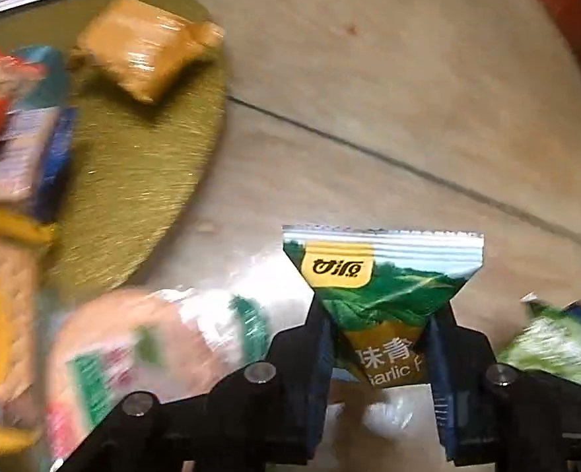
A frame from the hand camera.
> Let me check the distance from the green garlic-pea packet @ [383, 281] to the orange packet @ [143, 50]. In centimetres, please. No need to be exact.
18 cm
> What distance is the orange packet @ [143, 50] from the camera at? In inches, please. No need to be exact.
8 in
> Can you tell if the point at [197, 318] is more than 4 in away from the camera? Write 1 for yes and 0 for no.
1
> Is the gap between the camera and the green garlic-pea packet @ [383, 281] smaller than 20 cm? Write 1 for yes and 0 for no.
1
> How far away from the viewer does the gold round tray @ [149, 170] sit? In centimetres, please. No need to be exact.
20 cm
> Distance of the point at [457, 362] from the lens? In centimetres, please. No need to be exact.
8 cm
